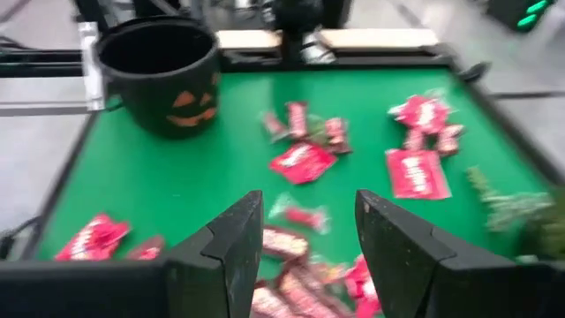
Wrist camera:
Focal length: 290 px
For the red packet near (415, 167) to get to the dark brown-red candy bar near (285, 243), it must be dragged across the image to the left.
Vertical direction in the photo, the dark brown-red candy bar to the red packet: up.
